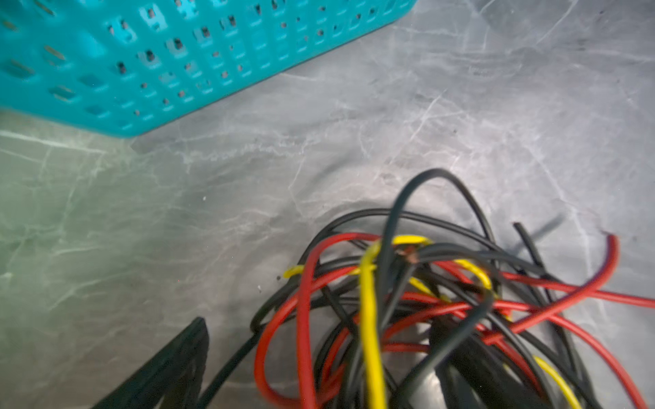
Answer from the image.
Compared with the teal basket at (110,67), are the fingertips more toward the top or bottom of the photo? Bottom
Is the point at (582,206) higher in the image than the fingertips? Yes
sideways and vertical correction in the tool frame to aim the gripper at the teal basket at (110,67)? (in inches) 2.9 in to the left; 3.6 in up
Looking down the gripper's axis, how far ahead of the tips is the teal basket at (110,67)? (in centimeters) Around 3.0 cm
